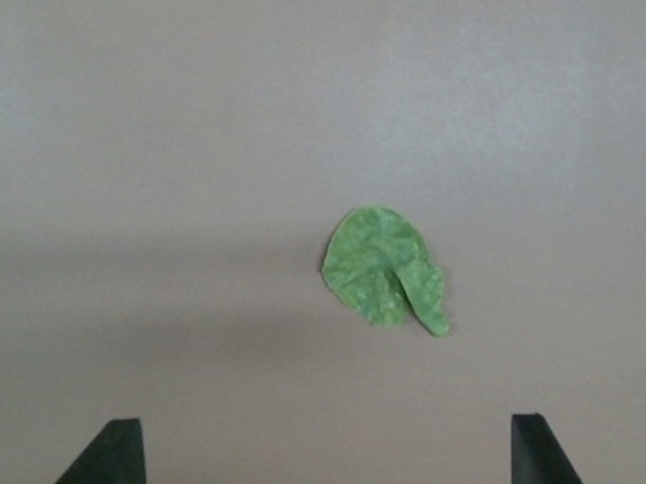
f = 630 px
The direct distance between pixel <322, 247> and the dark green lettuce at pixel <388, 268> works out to 0.067 metres.
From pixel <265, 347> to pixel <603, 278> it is 0.336 metres.
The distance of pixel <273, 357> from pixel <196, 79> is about 0.278 metres.
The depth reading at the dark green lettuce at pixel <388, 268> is 0.605 metres.
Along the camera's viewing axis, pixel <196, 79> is 0.593 metres out.
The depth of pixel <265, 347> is 0.624 metres.
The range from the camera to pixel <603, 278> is 0.592 metres.
